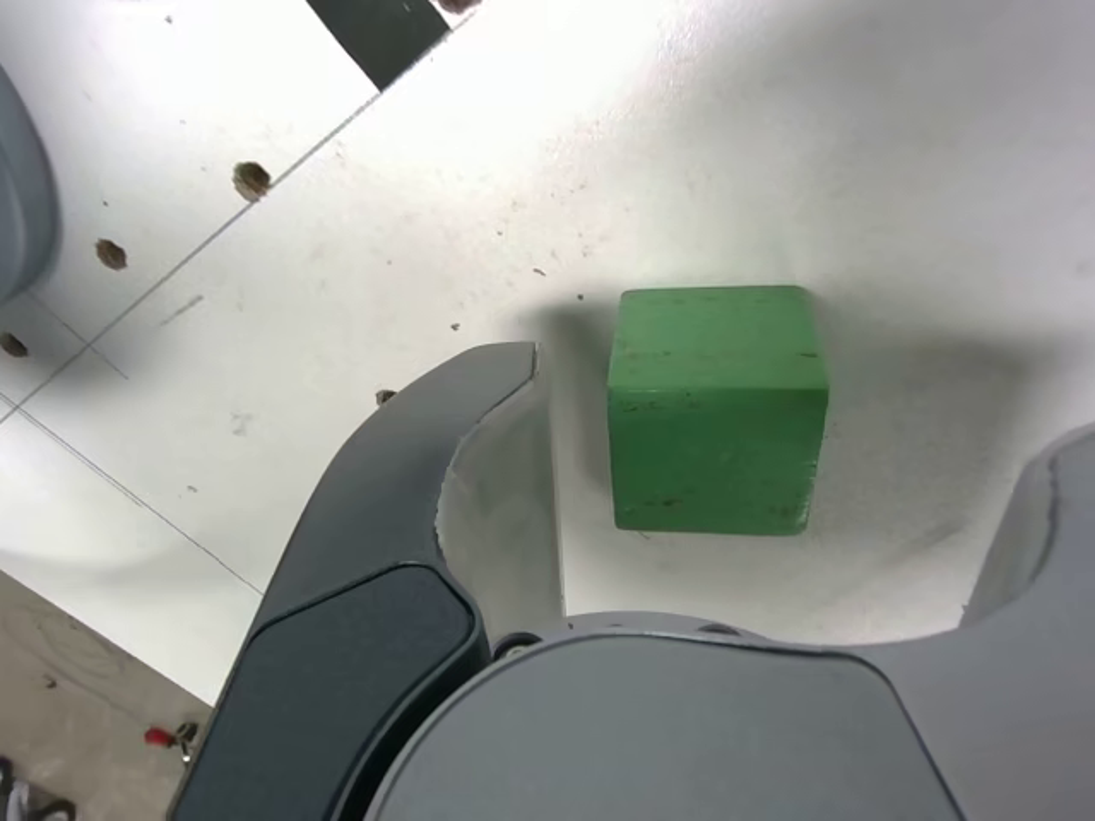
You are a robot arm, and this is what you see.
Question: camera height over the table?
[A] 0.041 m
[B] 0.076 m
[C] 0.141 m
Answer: [C]

